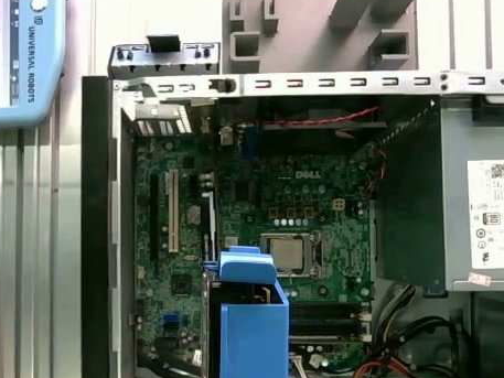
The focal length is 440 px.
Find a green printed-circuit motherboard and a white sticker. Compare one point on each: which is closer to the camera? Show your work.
Green printed-circuit motherboard: at (299, 208), depth ≈ 45.4 cm
White sticker: at (497, 182), depth ≈ 31.0 cm
Compare the depths: 31.0 < 45.4
Closer to the camera: white sticker
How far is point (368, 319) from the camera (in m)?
0.43
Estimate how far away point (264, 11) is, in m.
0.45
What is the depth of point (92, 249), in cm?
30.3
